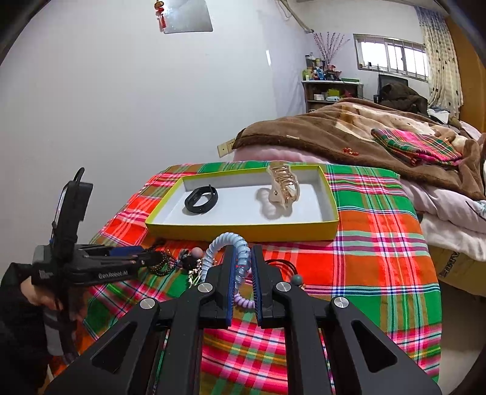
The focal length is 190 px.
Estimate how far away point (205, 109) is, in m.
1.113
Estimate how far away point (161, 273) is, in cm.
22.3
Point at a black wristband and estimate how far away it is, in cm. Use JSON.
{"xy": [194, 196], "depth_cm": 33.7}
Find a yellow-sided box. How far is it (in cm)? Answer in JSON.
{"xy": [243, 210], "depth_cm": 29.9}
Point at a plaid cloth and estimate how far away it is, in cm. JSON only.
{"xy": [377, 262], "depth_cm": 16.8}
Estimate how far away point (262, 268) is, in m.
0.094
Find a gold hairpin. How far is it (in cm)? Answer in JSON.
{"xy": [285, 190], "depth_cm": 25.5}
